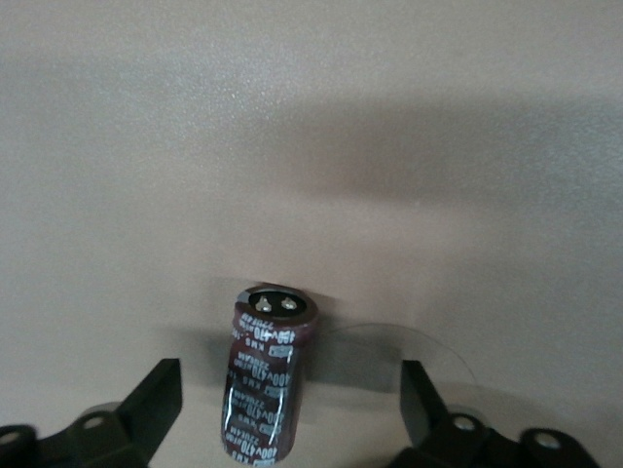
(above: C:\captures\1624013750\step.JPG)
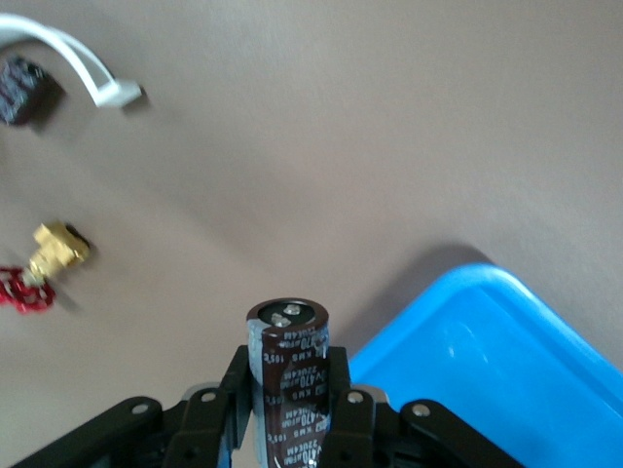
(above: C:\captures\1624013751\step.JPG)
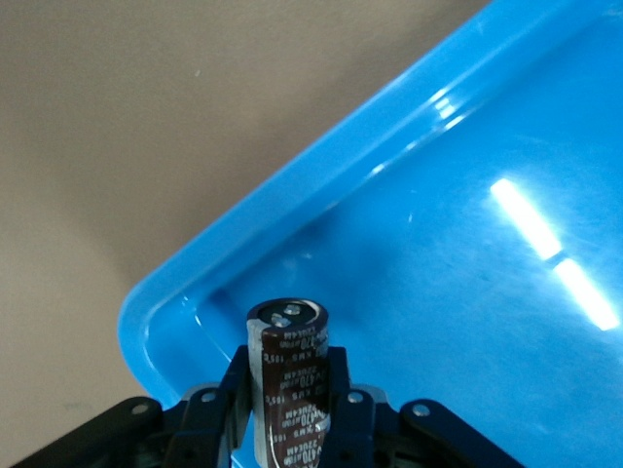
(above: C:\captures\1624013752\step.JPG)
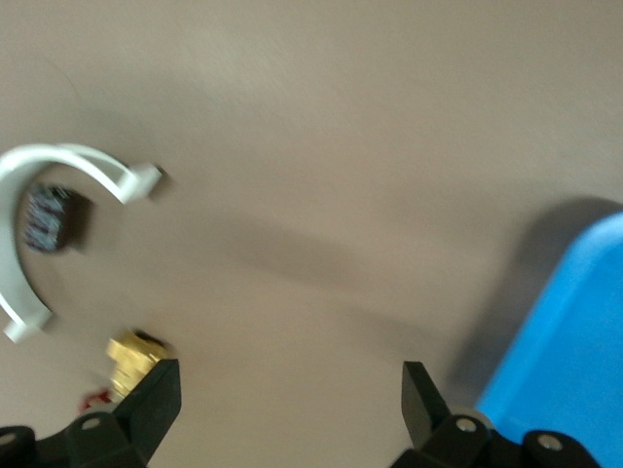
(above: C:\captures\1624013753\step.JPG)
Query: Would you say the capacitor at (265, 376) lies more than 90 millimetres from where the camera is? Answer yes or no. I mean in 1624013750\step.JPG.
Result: Yes
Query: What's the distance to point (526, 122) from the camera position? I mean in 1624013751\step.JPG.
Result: 255 millimetres
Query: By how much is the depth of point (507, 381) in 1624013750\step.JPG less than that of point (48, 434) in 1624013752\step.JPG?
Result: 91 millimetres
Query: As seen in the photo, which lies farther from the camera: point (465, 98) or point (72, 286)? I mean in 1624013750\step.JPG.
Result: Point (72, 286)
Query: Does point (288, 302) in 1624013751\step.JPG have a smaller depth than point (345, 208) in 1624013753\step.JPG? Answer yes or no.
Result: Yes
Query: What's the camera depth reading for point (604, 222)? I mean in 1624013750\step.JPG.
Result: 126 millimetres
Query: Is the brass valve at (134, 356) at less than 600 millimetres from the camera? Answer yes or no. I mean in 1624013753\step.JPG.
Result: Yes
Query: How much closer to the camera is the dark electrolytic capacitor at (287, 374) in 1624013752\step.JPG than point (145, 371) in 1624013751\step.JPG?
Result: 224 millimetres
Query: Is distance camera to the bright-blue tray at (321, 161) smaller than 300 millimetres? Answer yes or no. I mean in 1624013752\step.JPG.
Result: Yes
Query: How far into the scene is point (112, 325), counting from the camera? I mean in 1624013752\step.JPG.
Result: 202 millimetres
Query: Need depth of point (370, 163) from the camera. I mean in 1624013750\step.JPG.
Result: 131 millimetres
